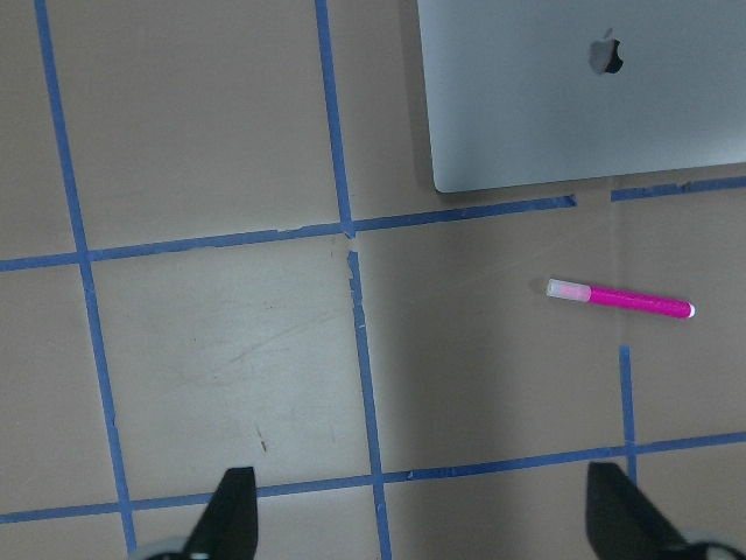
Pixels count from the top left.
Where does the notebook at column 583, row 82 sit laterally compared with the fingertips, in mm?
166 mm right
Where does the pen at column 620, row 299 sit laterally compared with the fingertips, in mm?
207 mm right
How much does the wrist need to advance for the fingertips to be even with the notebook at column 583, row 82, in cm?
Approximately 32.5 cm
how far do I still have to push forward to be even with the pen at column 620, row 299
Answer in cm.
Approximately 32.6 cm
